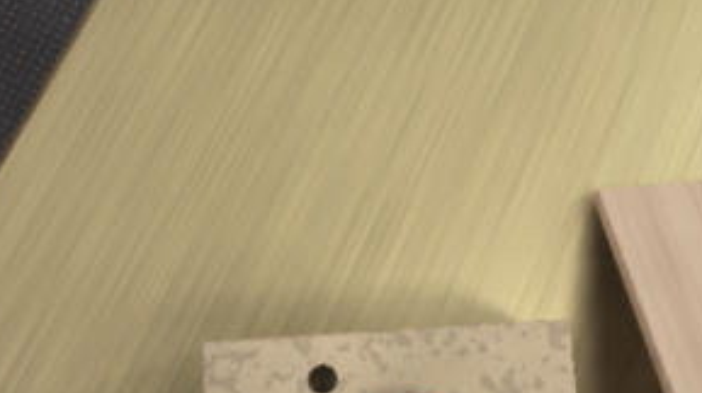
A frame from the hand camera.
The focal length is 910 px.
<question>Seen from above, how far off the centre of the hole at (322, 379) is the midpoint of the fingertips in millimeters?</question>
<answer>16</answer>
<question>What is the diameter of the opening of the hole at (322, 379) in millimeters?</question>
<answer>6</answer>
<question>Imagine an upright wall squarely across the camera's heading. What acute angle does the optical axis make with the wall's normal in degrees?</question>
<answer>78</answer>
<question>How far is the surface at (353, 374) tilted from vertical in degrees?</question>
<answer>90</answer>
